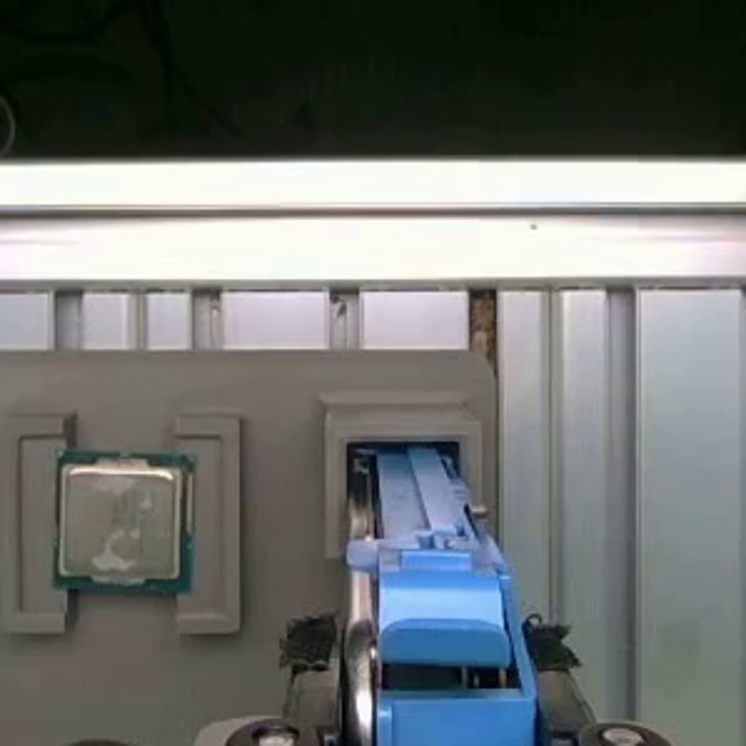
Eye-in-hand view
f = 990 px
Prompt: Where in the image can you see the processor chip? Don't guess: give "None" if it isn't shown.
Response: (x=123, y=520)

Prompt: Give the pixel coordinates of a grey parts holder. Don't guess: give "None" if it isn't shown.
Response: (x=260, y=682)

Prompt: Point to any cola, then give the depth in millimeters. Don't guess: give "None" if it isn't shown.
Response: None

